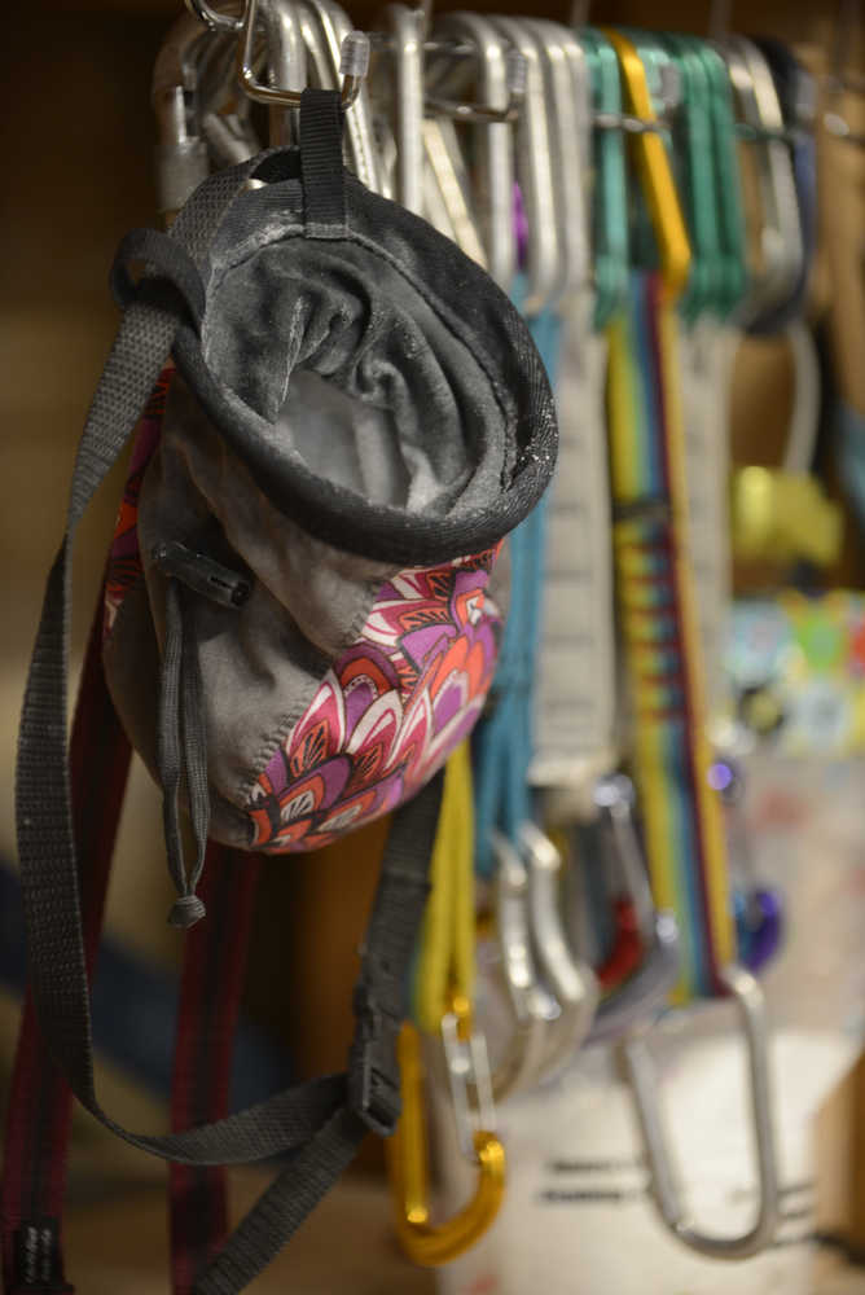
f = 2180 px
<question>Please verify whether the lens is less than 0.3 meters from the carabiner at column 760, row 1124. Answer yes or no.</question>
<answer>No.</answer>
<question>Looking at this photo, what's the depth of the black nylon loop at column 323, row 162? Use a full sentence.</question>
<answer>The distance between the lens and the black nylon loop at column 323, row 162 is 0.607 meters.</answer>
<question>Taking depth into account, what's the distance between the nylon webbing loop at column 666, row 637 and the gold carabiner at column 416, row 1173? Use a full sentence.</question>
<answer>The distance from the nylon webbing loop at column 666, row 637 to the gold carabiner at column 416, row 1173 is 0.207 meters.</answer>
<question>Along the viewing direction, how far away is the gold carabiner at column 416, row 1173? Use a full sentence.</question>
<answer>The range from the camera to the gold carabiner at column 416, row 1173 is 0.744 meters.</answer>
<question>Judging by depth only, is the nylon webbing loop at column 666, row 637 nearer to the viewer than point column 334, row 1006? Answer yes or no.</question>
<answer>Yes.</answer>
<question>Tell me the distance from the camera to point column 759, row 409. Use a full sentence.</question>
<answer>Measured from the camera, point column 759, row 409 is 0.942 meters away.</answer>
